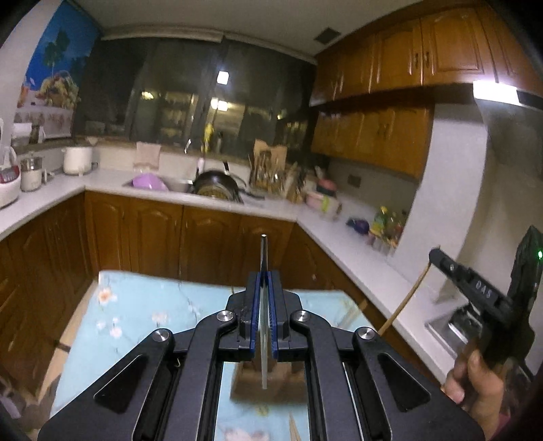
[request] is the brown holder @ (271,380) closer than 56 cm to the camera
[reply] Yes.
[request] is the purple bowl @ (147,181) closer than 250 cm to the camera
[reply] Yes.
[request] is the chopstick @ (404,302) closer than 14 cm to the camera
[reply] No.
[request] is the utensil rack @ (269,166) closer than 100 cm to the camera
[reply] No.
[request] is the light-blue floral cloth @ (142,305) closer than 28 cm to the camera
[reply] No.
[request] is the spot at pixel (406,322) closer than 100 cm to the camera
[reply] Yes.
